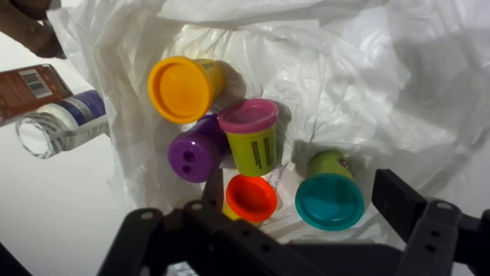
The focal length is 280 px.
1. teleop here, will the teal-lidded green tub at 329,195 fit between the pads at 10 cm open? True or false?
True
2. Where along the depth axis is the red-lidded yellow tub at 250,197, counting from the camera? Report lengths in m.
0.272 m, roughly.
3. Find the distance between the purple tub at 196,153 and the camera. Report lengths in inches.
Maybe 9.0 in.
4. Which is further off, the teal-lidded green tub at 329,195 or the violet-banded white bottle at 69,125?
The violet-banded white bottle is the more distant one.
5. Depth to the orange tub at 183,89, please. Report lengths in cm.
Somewhere near 21.6 cm.
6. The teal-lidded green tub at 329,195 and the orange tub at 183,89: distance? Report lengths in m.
It's about 0.138 m.
